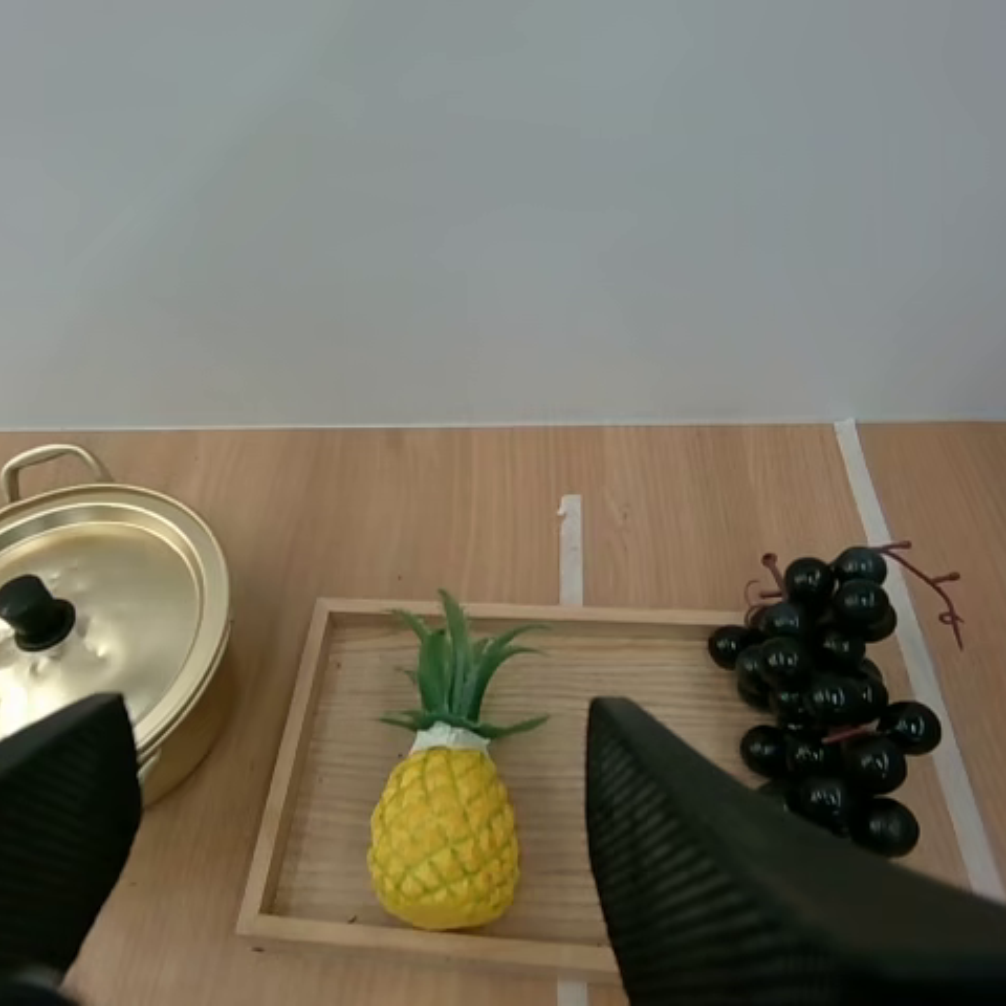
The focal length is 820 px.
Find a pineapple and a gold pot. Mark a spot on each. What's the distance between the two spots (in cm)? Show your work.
Pineapple: at (443, 858), depth ≈ 29.1 cm
Gold pot: at (84, 587), depth ≈ 37.6 cm
Difference in the image plane ≈ 19.0 cm
Depth difference = 37.6 − 29.1 = 8.5 cm
Straight-line distance = √(difference in the image plane² + depth difference²) = √(19.0² + 8.5²) = 20.8 cm
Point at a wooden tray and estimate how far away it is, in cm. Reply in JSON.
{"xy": [309, 895], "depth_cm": 34.1}
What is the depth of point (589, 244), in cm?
41.2
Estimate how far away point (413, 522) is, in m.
0.476
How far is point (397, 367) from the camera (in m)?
0.491
